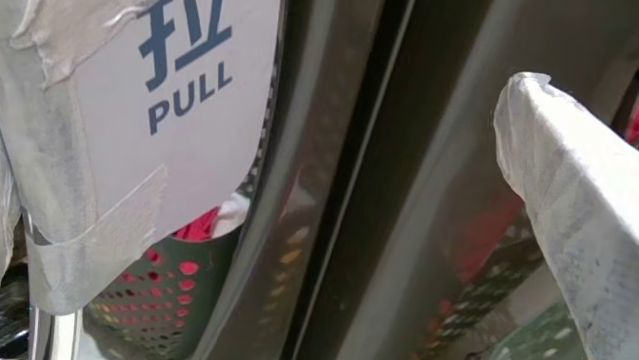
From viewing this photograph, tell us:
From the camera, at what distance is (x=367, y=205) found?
0.28 meters

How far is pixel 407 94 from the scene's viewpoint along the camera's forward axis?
9.47 inches

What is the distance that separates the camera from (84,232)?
13.0 centimetres

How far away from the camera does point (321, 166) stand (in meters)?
0.26

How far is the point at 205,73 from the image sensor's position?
0.468ft

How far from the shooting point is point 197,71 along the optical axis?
0.14 m

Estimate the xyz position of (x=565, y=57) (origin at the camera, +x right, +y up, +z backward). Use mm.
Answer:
(96, 50, -260)

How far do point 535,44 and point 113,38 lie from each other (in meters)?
0.18

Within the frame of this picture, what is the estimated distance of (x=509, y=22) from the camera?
0.22 meters

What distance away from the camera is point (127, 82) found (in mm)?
121

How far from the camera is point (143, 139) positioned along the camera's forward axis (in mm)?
135

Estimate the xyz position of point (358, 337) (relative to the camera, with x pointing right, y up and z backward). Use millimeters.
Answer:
(21, -91, -378)

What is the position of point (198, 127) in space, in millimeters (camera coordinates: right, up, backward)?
(-30, 13, -152)

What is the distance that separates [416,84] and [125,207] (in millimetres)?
133
